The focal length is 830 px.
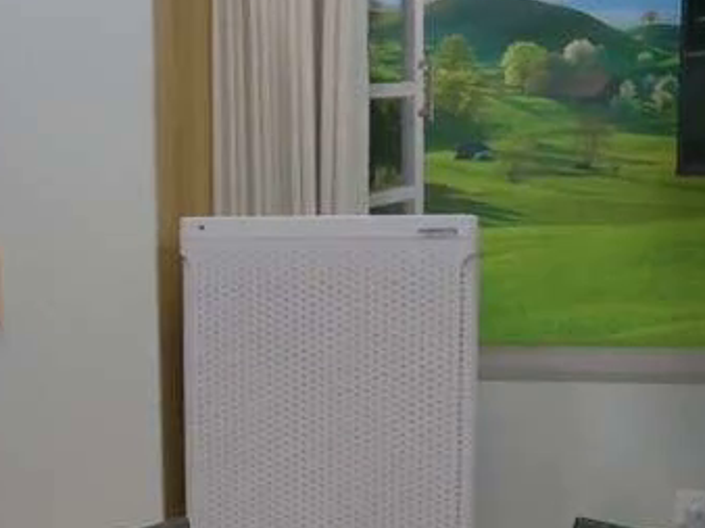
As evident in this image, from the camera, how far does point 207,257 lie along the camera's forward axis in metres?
1.571

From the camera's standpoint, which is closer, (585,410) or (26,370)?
(26,370)

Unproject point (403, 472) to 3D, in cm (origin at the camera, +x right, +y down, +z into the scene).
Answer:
(9.5, 39.1, 150.9)

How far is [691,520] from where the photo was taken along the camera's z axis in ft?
6.225

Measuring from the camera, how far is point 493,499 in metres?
2.005

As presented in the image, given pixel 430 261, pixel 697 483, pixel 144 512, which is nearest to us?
pixel 430 261

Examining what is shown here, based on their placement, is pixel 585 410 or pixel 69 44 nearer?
pixel 69 44

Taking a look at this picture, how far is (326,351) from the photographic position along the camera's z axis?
1534 millimetres

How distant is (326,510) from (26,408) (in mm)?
661

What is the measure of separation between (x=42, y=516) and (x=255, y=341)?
0.606 m

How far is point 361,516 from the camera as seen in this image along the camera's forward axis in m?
1.523

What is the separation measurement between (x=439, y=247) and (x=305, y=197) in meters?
0.506

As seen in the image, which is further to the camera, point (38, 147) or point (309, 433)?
point (38, 147)

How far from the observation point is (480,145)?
2.013 meters

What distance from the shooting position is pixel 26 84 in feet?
5.449

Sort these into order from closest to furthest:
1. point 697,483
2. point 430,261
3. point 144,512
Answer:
point 430,261, point 144,512, point 697,483

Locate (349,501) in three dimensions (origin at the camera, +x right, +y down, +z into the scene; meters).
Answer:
(-0.006, 0.453, 1.527)

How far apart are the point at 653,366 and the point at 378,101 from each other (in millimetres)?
918

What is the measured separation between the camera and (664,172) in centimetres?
194.1

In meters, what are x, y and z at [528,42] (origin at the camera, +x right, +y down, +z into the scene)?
(0.414, -0.515, 1.995)

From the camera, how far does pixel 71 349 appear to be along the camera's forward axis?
1.646 m

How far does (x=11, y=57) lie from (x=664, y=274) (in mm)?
1501

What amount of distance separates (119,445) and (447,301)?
2.366ft
